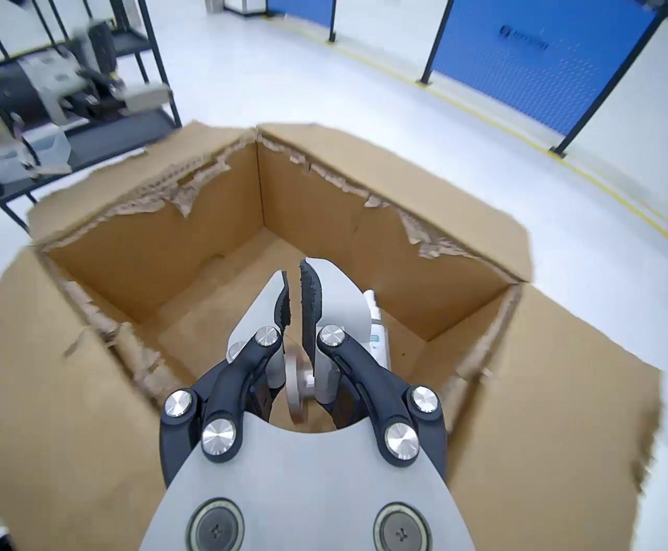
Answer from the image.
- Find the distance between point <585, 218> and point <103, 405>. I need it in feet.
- The distance is about 7.9 ft.
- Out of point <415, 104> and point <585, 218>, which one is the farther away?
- It's point <415, 104>.
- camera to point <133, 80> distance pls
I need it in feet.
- 6.5 ft.
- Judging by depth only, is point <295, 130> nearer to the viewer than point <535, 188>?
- yep
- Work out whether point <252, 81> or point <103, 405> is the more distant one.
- Point <252, 81> is further.
